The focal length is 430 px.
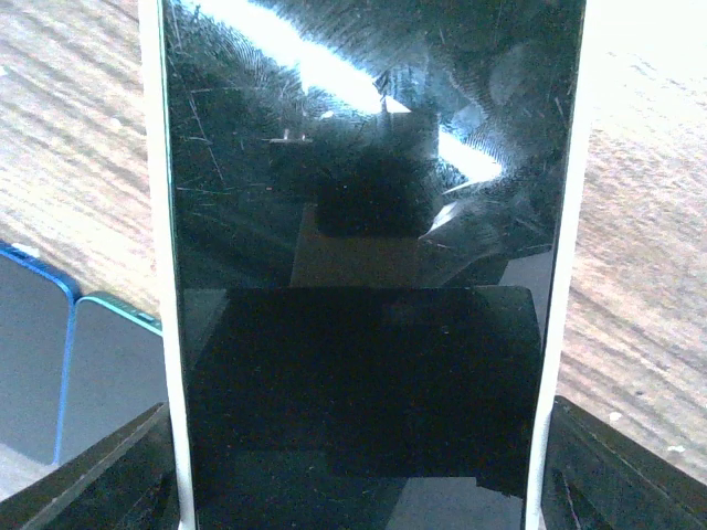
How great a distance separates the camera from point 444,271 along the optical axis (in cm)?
7.5

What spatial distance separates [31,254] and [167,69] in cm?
20.4

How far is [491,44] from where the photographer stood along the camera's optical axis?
6.7cm

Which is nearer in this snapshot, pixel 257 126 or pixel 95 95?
pixel 257 126

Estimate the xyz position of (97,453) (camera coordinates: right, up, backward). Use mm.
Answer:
(-41, -29, -68)

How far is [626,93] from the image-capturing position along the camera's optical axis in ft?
0.417

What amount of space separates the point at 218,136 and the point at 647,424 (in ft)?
0.609

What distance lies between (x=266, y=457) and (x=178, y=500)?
22 millimetres

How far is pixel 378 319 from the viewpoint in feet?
0.249

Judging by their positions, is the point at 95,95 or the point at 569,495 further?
the point at 95,95

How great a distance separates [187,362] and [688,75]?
0.494 ft

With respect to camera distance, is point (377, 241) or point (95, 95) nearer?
point (377, 241)

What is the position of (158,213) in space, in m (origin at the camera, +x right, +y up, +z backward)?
(-0.034, 0.009, -0.073)

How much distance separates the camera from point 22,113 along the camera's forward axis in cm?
18.6

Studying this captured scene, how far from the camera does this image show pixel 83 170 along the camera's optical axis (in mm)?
189

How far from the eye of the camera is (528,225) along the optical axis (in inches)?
2.92

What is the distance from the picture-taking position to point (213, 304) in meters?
0.076

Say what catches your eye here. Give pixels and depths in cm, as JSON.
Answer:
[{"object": "white case", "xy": [168, 277], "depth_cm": 7.5}, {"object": "phone", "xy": [365, 166], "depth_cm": 7.1}]
